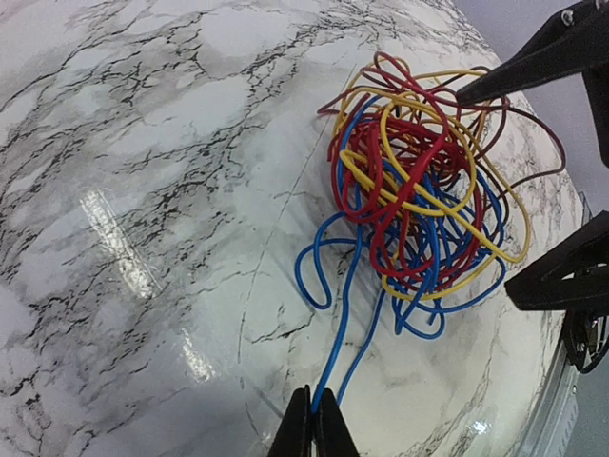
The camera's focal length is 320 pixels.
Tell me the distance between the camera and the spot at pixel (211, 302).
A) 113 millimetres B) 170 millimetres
A) 113 millimetres
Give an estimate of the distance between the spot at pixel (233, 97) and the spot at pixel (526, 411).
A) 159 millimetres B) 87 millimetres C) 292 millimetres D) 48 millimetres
C) 292 millimetres
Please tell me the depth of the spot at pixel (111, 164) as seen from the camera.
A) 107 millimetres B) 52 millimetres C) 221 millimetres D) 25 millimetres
A) 107 millimetres
